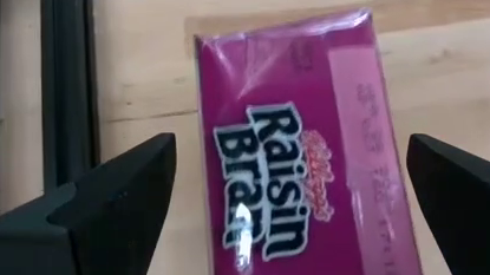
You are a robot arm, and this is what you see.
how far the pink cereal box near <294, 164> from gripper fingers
30 mm.
